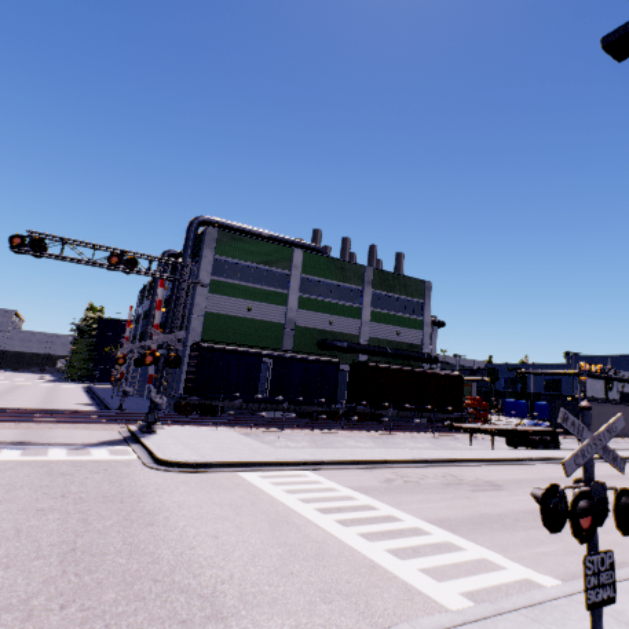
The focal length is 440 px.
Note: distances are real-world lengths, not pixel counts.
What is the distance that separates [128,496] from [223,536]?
12.7 ft

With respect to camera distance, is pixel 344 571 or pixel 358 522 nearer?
pixel 344 571

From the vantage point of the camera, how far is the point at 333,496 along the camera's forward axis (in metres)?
13.9

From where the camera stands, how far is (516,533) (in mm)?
11364

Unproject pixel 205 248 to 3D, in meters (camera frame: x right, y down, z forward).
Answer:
(-8.83, -5.55, 36.65)

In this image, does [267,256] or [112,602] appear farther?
[267,256]

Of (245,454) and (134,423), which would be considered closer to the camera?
(245,454)

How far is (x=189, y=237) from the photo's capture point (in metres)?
37.1

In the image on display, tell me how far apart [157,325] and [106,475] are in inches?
399

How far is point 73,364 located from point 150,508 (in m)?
80.5

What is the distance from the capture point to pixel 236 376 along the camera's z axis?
31.9 metres

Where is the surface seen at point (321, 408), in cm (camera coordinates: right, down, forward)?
(67, 710, 3500)

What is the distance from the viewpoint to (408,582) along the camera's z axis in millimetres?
8095

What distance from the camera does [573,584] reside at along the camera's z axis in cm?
767

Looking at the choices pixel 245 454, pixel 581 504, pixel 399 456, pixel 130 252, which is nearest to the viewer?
pixel 581 504

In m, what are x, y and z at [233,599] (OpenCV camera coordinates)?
(-1.18, 4.23, 7.17)

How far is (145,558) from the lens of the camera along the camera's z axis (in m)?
8.51

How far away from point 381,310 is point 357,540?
117 ft

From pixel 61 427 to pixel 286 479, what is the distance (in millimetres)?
13858

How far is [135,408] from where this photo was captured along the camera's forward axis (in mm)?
36481

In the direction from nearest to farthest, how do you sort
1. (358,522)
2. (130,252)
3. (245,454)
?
(358,522) → (245,454) → (130,252)

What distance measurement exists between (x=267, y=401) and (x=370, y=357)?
14210mm

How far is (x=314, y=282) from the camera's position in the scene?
41.5 meters
